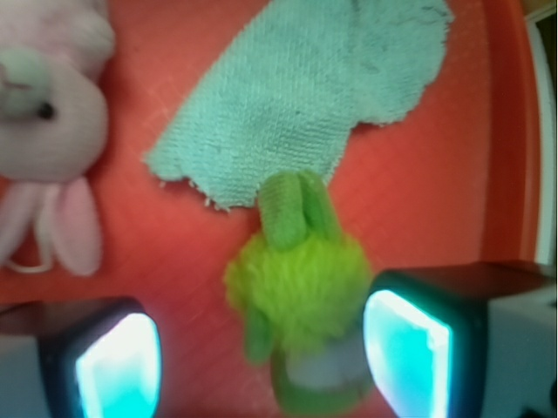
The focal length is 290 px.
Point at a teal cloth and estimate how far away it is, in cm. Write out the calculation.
Location: (306, 87)
Opposite edges: (242, 30), (348, 136)
Size in pixels = sqrt((348 - 242)^2 + (136 - 30)^2) = 150 px
Actual size ≈ 5.2 cm
Depth = focal length * actual size / size in pixels = 290 * 5.2 / 150 = 10.1 cm
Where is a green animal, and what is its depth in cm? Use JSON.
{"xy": [300, 300], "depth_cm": 7.6}
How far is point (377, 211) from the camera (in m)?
0.114
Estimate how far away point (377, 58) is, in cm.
11.0
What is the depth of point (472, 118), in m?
0.122
